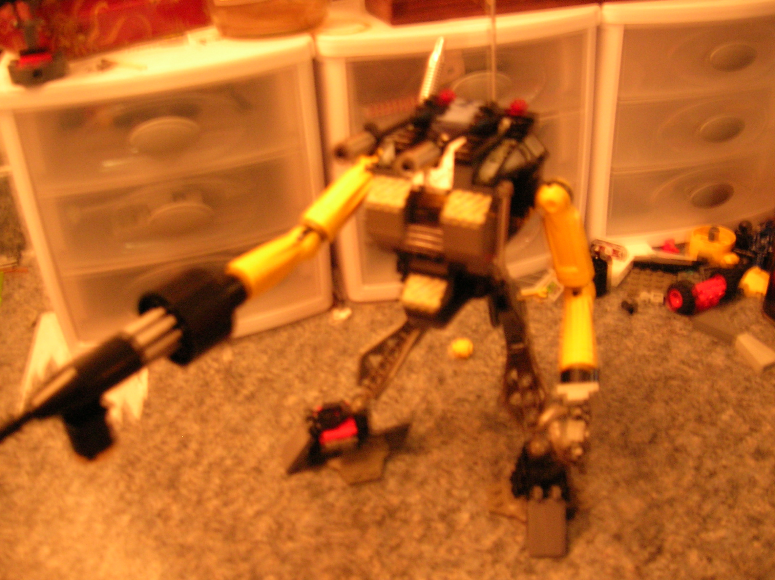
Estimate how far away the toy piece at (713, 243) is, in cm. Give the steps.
Edge pixels: (687, 254), (737, 254)
Physical size ~ 3.5 cm
Size in pixels = 737 - 687 = 50 px
Focal length ~ 760 px
Distance = focal length * physical size / size in pixels = 760 * 3.5 / 50 = 53.2 cm
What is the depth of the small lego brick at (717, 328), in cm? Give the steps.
Edge pixels: (693, 315), (736, 336)
Physical size ~ 2.9 cm
Size in pixels = sqrt((736 - 693)**2 + (336 - 315)**2) = 48 px
Distance = focal length * physical size / size in pixels = 760 * 2.9 / 48 = 45.9 cm
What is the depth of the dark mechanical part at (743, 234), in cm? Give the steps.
Edge pixels: (744, 220), (745, 251)
Physical size ~ 2.3 cm
Size in pixels = sqrt((745 - 744)**2 + (251 - 220)**2) = 31 px
Distance = focal length * physical size / size in pixels = 760 * 2.3 / 31 = 56.4 cm
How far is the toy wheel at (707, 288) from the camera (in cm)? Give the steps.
Edge pixels: (665, 292), (748, 268)
Physical size ~ 5.5 cm
Size in pixels = sqrt((748 - 665)**2 + (292 - 268)**2) = 86 px
Distance = focal length * physical size / size in pixels = 760 * 5.5 / 86 = 48.6 cm
